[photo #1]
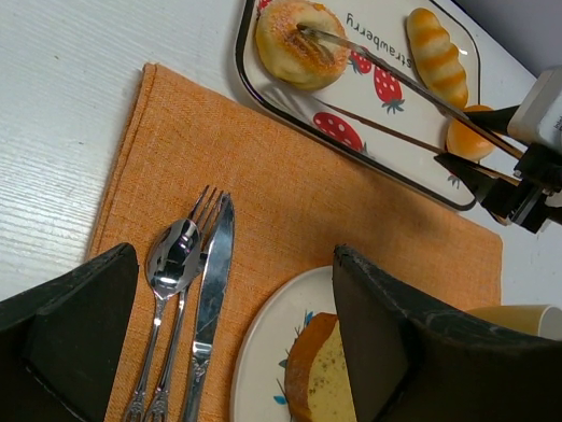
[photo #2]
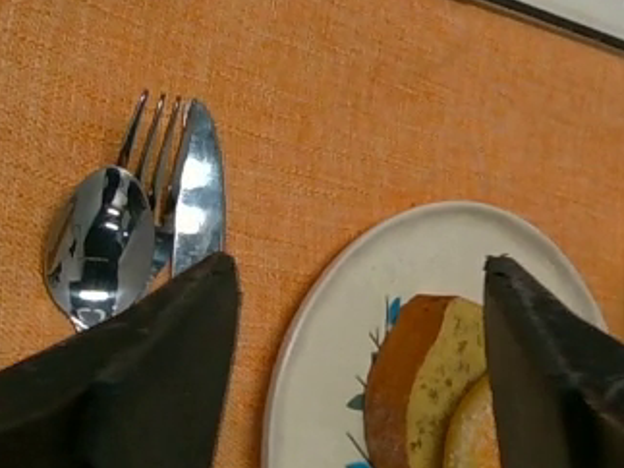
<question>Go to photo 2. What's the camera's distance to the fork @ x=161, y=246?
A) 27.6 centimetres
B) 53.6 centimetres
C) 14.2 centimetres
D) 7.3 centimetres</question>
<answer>A)</answer>
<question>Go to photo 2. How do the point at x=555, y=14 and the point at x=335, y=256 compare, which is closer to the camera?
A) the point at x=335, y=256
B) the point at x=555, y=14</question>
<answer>A)</answer>
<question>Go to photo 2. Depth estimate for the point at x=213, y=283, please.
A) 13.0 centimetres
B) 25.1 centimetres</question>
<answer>A)</answer>
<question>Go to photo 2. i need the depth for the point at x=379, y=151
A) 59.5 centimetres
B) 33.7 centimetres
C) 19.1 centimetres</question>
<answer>B)</answer>
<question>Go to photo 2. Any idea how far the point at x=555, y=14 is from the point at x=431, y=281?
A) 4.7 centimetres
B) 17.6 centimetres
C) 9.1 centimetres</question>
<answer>B)</answer>
